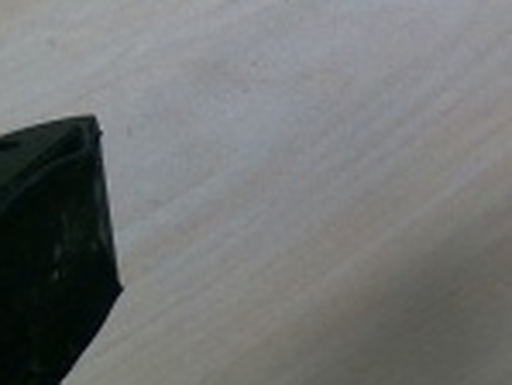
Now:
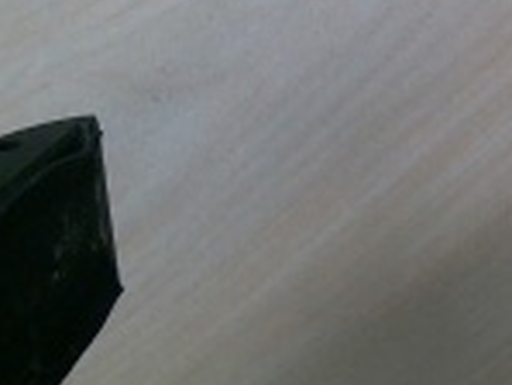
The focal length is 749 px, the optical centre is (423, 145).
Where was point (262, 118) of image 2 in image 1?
[344, 115]
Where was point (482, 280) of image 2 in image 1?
out of view
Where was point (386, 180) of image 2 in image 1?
[456, 182]
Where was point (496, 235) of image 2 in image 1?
out of view
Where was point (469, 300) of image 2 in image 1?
out of view
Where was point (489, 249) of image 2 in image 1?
out of view
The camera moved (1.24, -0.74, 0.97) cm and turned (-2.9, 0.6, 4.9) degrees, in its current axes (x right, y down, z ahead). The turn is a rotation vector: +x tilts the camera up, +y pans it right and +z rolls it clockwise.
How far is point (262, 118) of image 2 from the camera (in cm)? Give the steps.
In image 1: (344, 115)
Lens distortion: small
With the camera's turn undone = (344, 115) rotated by (2.9, -0.6, -4.9) degrees = (332, 84)
Disparity in x = 332 − 262 = 70 px
Pixels from centre = 332 − 423 = -91 px
Depth = (focal length × move right − pixels from centre × move ahead) / disparity = (749 × 1.24 − (-91) × 0.97) / 70 = (928.76 − (-88.27)) / 70 = 1017.03 / 70 = 14.5 cm
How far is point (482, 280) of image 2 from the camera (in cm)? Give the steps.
In image 1: out of view, so can't triangulate
Depth ≈ 14.0 cm
